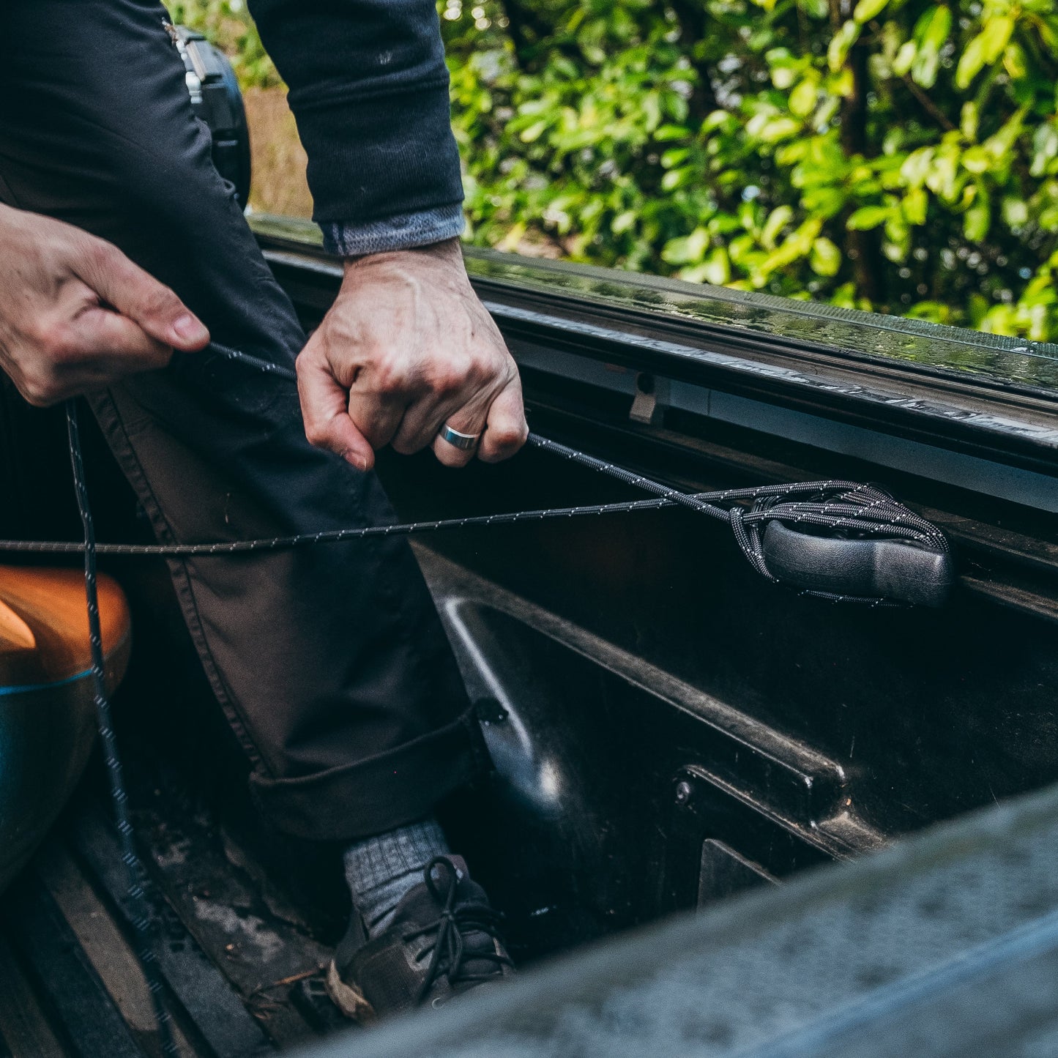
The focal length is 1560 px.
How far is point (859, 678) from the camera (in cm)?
107.6
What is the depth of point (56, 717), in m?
1.237
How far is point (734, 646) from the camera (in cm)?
117.1
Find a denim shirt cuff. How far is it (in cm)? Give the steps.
Location: (392, 232)
Opposite edges: (323, 242), (463, 221)
Apparent size = √((463 - 323)² + (242 - 221)²) = 142 px
True size ≈ 9.9 cm
Depth = focal length × true size / apparent size = 1560 × 9.9 / 142 = 108.8 cm
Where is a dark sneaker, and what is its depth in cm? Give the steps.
Location: (422, 949)
Opposite edges: (335, 1002), (490, 907)
Apparent size = √((490 - 335)² + (1002 - 907)²) = 182 px
True size ≈ 13.3 cm
Depth = focal length × true size / apparent size = 1560 × 13.3 / 182 = 114.0 cm
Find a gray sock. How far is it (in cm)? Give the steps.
Location: (389, 869)
Opposite edges: (356, 910), (432, 819)
Apparent size = √((432 - 356)² + (910 - 819)²) = 119 px
True size ≈ 9.0 cm
Depth = focal length × true size / apparent size = 1560 × 9.0 / 119 = 118.0 cm
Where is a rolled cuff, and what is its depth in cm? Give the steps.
Location: (375, 787)
Opposite edges: (269, 819), (487, 751)
Apparent size = √((487 - 269)² + (819 - 751)²) = 228 px
True size ≈ 17.5 cm
Depth = focal length × true size / apparent size = 1560 × 17.5 / 228 = 119.7 cm
